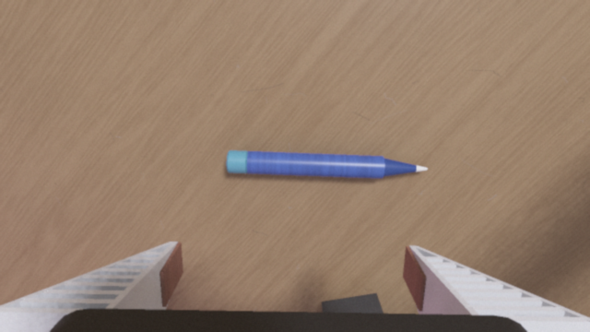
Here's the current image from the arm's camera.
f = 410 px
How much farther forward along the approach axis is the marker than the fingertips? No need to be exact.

about 107 mm

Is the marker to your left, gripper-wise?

no

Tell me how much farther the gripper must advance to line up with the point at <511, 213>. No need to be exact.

about 123 mm

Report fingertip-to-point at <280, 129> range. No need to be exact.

about 126 mm

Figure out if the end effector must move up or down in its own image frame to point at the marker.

up

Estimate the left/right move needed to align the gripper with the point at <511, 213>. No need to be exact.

right: 155 mm

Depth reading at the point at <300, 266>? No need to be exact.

about 303 mm

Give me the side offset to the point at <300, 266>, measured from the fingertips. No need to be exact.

right: 4 mm

